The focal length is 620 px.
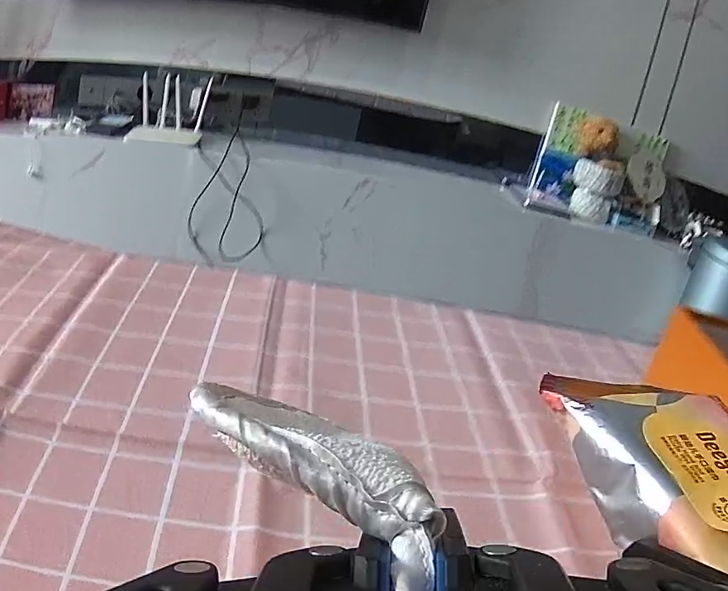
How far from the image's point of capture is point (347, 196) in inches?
58.94

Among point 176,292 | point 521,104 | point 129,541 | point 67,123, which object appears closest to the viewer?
point 129,541

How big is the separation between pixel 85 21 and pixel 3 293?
1417 mm

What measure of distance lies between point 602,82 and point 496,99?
0.321 metres

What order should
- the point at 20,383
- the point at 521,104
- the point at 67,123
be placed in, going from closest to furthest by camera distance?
the point at 20,383 → the point at 67,123 → the point at 521,104

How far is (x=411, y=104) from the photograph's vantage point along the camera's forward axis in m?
1.653

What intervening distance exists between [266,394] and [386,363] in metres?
0.109

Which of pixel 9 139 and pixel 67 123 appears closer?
pixel 9 139

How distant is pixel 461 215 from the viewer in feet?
4.992

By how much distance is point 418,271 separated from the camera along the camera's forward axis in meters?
1.582

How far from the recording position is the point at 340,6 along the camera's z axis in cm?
145.0

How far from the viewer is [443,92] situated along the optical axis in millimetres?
1638

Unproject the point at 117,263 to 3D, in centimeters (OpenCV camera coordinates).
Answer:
(-23.1, -3.4, 54.8)

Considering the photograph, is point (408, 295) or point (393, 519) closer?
point (393, 519)

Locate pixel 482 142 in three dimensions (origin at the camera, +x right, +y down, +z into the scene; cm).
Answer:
(33.0, -44.2, 170.1)

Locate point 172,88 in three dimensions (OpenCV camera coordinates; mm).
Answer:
(-528, -576, 1575)

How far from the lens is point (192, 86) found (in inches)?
62.06

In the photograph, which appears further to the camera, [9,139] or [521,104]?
[521,104]

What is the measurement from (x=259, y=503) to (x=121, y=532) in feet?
0.247

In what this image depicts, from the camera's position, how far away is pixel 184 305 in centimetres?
49.6

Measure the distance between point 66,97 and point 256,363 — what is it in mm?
1566

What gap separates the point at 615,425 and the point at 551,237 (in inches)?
56.50

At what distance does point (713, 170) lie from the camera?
5.604ft
